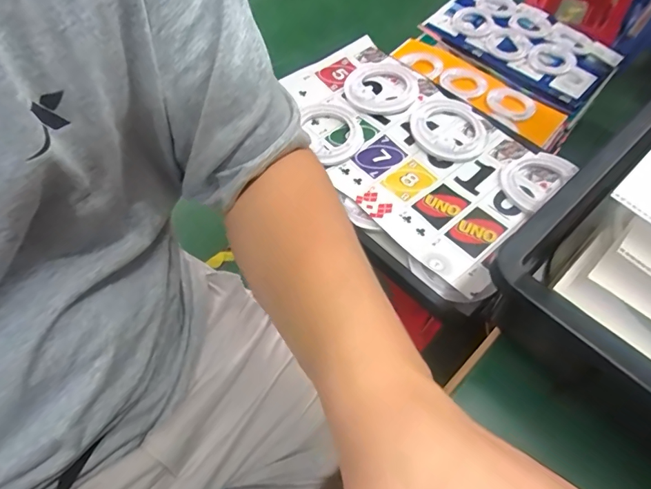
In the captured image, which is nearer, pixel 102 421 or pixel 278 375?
pixel 102 421

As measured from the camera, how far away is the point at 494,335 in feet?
1.073

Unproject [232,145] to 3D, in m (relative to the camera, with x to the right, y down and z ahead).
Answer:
(-0.061, -0.065, 0.286)

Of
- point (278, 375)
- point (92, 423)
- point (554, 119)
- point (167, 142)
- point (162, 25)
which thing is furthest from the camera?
point (554, 119)

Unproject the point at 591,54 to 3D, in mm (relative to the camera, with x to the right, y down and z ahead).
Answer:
(812, -578, 1328)

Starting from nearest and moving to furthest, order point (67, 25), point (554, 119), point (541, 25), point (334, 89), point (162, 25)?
point (67, 25), point (162, 25), point (334, 89), point (554, 119), point (541, 25)

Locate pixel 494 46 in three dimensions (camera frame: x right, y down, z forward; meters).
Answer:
(0.513, -0.599, 1.317)

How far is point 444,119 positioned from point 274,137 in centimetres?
54.5

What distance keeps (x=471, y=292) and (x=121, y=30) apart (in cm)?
49.8

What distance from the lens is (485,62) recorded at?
52.05 inches

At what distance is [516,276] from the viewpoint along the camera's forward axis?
261 millimetres

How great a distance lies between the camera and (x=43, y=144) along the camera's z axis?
219 millimetres

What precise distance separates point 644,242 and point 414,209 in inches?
17.69

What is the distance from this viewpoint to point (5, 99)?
19.6cm

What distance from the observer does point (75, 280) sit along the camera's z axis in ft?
1.014

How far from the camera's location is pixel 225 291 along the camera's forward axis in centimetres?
50.5

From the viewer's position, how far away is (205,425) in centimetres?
43.8

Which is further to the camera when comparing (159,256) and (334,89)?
(334,89)

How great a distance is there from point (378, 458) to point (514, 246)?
176mm

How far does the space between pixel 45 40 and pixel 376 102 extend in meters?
0.626

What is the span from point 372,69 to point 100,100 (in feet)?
2.248

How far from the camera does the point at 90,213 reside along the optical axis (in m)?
0.283

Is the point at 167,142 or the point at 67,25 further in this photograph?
the point at 167,142
